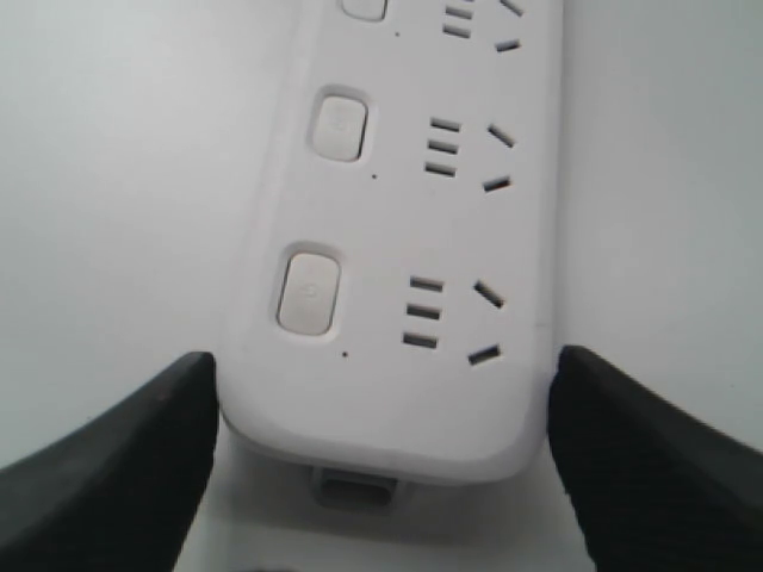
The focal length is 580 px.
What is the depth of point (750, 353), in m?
0.172
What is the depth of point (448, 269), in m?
0.130
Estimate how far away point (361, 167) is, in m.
0.136
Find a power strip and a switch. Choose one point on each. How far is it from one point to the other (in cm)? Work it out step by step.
Power strip: pixel (385, 350), depth: about 12.2 cm
Switch: pixel (305, 312), depth: about 12.2 cm
Difference in the image plane: about 1.8 cm
Depth difference = 12.2 - 12.2 = 0.0 cm
Straight-line distance = sqrt(difference in the image plane^2 + depth difference^2) = sqrt(1.8^2 + 0.0^2) = 1.8 cm
